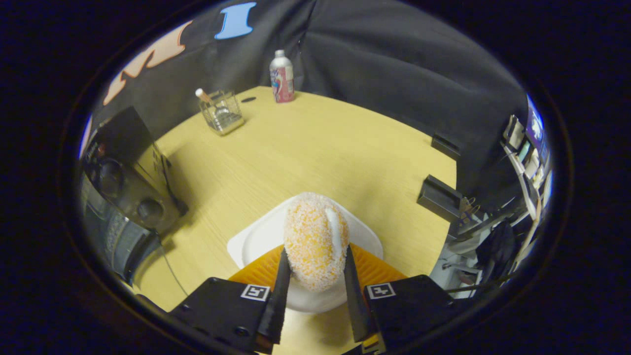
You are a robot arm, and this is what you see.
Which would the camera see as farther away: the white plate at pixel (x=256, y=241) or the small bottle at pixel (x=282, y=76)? the small bottle
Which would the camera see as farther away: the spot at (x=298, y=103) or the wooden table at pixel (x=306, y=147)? the spot at (x=298, y=103)
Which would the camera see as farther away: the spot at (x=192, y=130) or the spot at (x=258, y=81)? the spot at (x=258, y=81)
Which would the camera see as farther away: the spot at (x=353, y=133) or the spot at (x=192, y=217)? the spot at (x=353, y=133)
